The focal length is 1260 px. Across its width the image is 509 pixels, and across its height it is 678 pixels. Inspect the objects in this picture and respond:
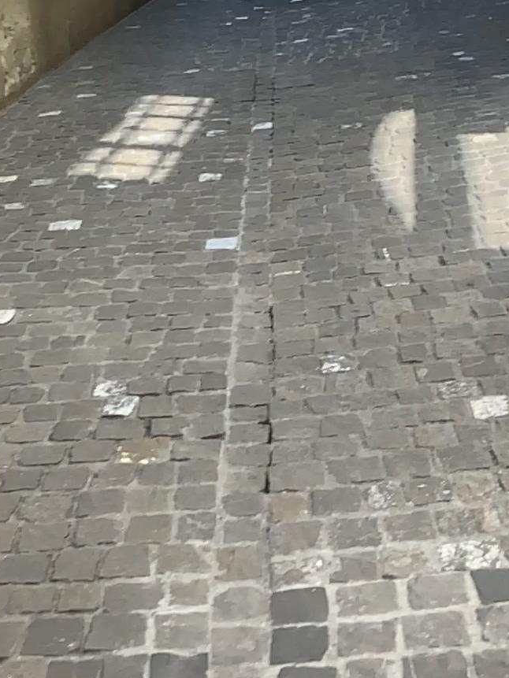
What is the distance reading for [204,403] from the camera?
3.08m

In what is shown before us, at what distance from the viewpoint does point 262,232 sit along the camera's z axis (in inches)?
165

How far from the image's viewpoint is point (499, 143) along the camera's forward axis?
186 inches

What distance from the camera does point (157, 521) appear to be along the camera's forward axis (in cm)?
260

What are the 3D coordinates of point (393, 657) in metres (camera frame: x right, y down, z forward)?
(0.23, 0.52, 2.13)

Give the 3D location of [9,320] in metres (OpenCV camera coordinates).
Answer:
(-0.71, -0.05, 3.64)

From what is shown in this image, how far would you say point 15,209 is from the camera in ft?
15.4

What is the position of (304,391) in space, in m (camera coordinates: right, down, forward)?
(0.12, 0.13, 3.08)

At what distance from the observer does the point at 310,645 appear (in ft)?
7.18

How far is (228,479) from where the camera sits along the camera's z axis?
2.73m

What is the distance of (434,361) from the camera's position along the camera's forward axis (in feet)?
10.3

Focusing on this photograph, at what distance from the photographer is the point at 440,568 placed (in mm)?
2332
